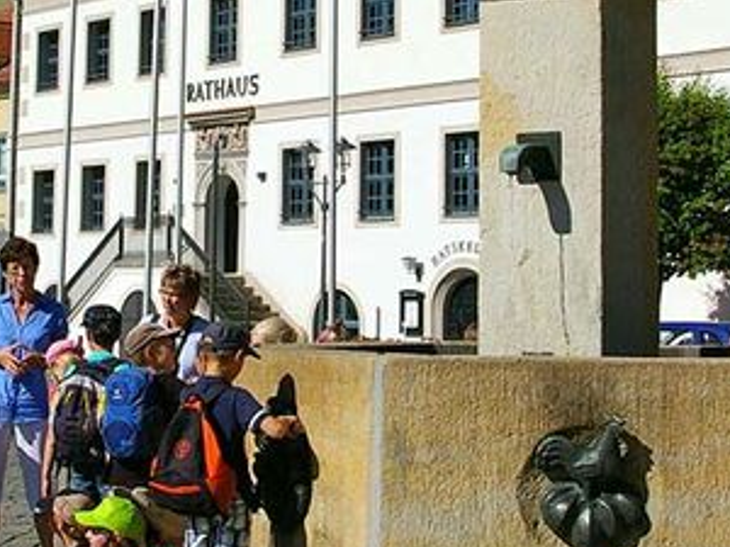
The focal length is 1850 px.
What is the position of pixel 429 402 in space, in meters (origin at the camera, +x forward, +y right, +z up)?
(6.95, 0.24, -0.48)

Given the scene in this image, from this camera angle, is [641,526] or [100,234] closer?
[641,526]

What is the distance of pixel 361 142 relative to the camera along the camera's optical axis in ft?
120

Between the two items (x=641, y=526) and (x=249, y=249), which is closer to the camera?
(x=641, y=526)

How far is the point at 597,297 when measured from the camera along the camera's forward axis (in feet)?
26.2

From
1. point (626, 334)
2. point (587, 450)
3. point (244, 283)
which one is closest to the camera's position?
point (587, 450)

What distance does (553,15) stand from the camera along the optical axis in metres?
8.06

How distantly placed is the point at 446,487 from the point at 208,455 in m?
1.13

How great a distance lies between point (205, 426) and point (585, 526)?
1657 millimetres

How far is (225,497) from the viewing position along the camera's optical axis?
757 cm

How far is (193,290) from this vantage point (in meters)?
9.10

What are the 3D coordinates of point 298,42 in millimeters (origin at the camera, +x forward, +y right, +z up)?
(38361, -1395, 4822)

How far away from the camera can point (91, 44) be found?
147ft

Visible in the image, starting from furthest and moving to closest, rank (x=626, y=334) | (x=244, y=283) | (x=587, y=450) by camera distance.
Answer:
(x=244, y=283) → (x=626, y=334) → (x=587, y=450)

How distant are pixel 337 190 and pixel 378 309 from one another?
2675 millimetres

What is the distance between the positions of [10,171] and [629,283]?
4083 centimetres

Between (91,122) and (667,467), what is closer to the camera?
(667,467)

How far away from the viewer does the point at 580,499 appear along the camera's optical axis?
6847 mm

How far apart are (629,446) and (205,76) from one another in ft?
113

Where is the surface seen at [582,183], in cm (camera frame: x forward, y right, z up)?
(797, 93, 39)

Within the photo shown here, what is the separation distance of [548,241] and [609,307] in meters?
0.38

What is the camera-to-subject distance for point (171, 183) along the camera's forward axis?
1649 inches

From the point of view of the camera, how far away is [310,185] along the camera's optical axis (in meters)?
37.6
